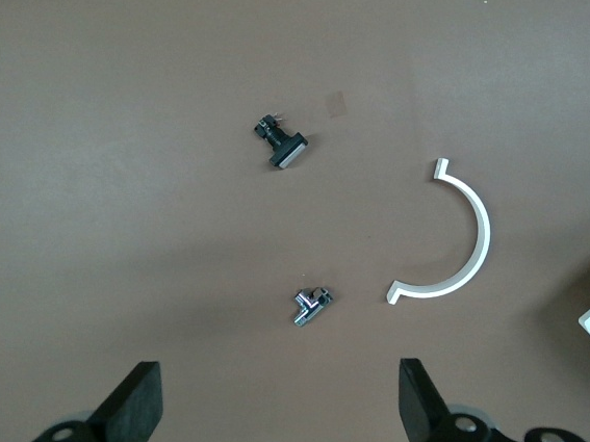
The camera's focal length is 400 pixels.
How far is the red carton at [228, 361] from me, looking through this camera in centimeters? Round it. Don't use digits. not in this picture
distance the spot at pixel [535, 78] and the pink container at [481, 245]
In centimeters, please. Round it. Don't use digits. no pink container in view
